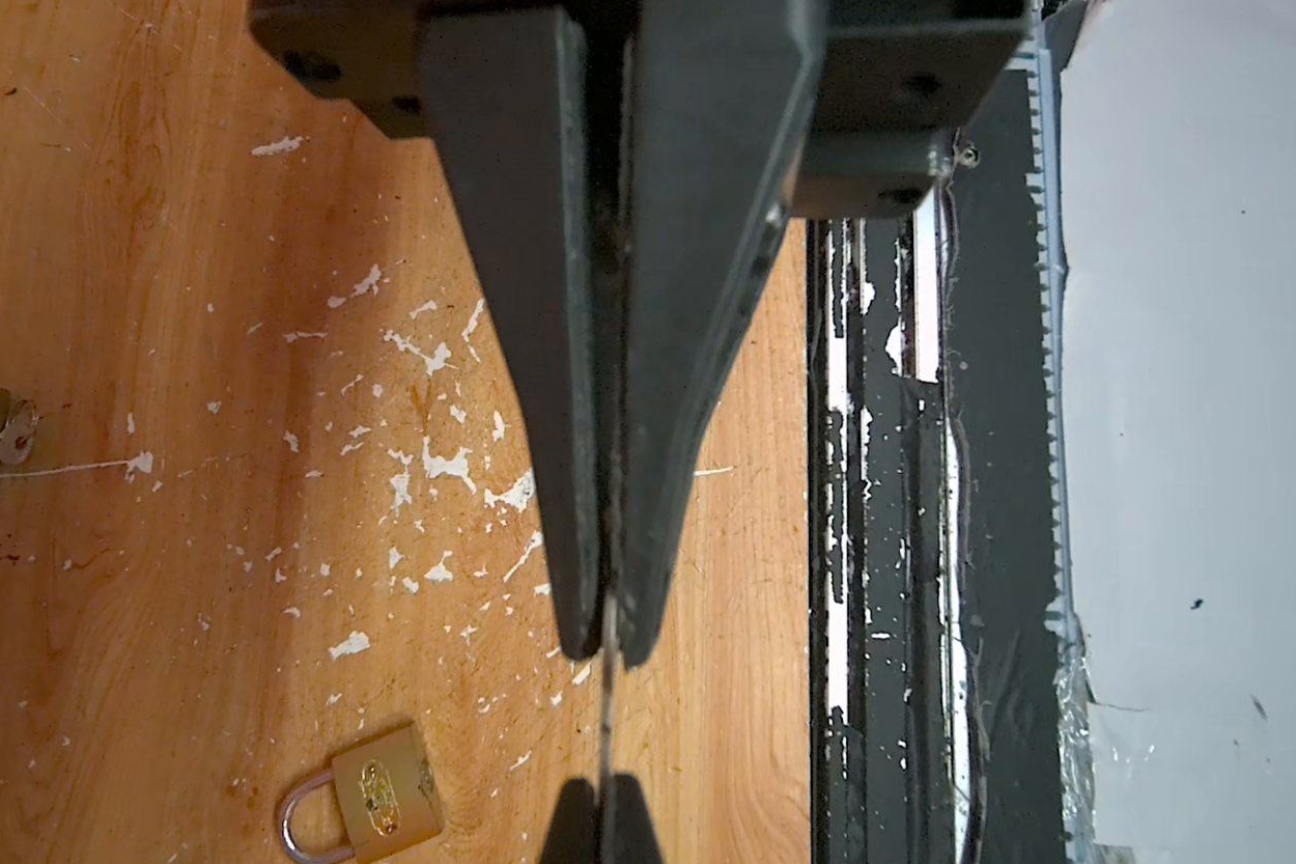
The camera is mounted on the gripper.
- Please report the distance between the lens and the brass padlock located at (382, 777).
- 32.5cm
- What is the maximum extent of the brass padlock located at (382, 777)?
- 8.1cm
